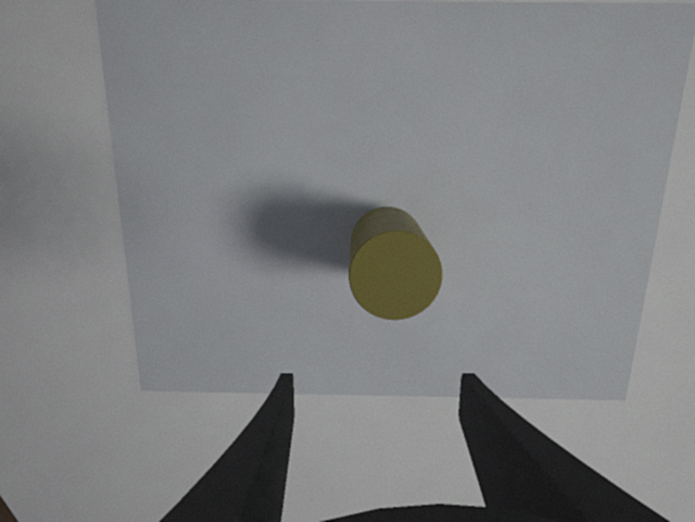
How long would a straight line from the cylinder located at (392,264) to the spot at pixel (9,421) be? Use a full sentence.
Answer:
The cylinder located at (392,264) and the spot at pixel (9,421) are 32.4 centimeters apart.
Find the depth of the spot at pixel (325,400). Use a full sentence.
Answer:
The spot at pixel (325,400) appears at a camera distance of 34.5 centimeters.
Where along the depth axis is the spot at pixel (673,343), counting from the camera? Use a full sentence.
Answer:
The distance between the lens and the spot at pixel (673,343) is 32.8 centimeters.
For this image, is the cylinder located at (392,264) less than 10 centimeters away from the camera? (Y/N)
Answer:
N
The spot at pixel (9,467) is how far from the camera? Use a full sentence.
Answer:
The camera is separated from the spot at pixel (9,467) by 36.6 centimeters.
